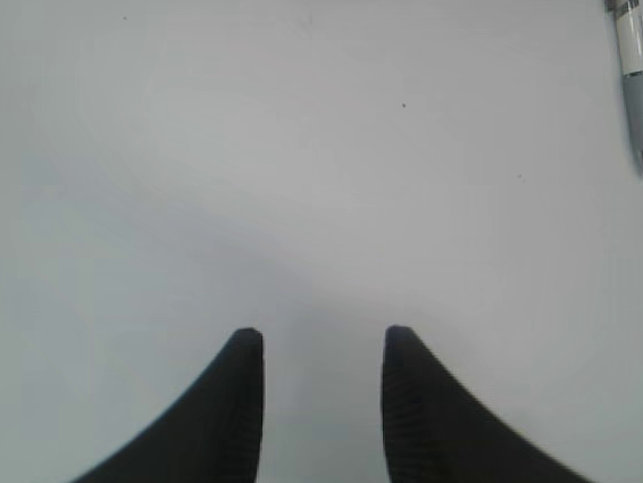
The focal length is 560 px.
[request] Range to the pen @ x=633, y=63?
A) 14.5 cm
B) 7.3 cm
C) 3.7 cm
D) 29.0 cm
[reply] D
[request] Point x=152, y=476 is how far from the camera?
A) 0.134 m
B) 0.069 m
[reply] B
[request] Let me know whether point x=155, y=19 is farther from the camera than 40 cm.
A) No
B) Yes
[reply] A
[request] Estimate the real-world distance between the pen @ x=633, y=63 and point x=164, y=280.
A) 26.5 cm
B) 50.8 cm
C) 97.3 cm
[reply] A
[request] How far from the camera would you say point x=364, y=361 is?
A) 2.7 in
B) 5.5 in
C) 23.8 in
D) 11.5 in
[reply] D
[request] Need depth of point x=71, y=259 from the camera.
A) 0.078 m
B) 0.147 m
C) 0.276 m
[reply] C
